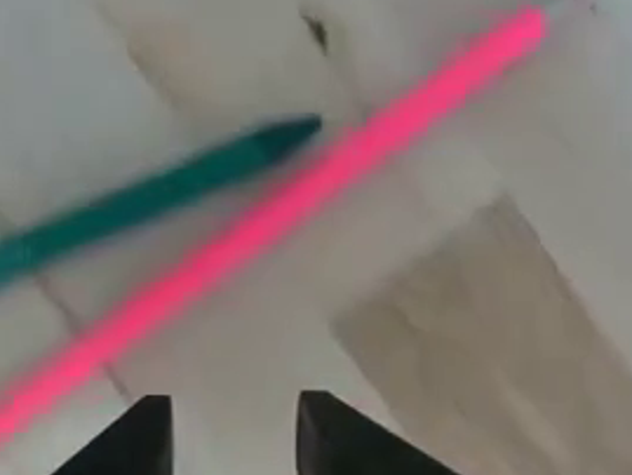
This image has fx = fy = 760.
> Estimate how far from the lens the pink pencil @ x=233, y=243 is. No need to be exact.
About 16 centimetres
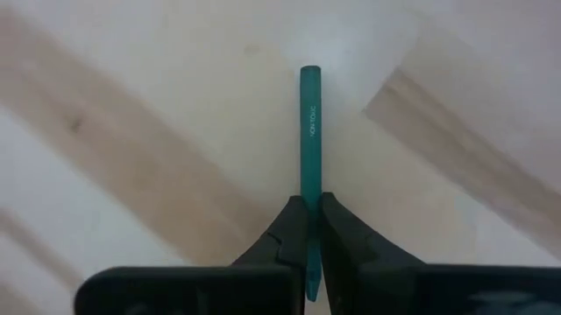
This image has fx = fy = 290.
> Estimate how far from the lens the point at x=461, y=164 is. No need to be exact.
About 10 centimetres
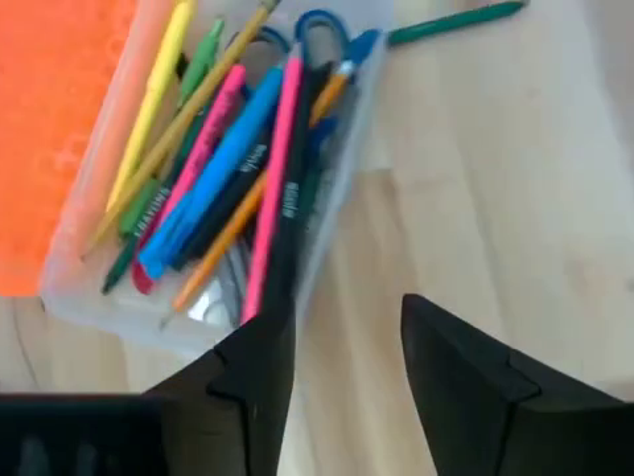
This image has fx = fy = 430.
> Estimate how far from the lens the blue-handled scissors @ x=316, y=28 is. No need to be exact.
About 26 centimetres
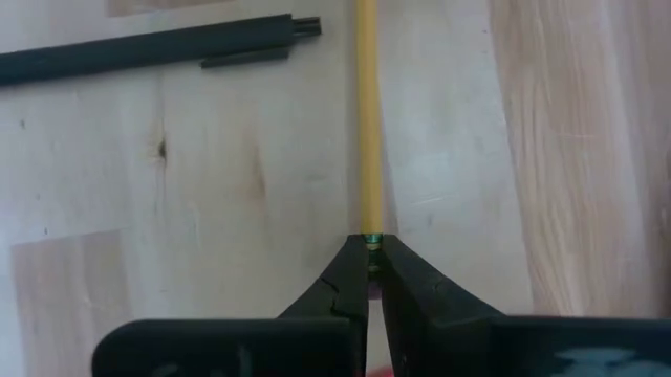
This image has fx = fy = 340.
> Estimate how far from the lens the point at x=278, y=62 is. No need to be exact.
About 12 centimetres
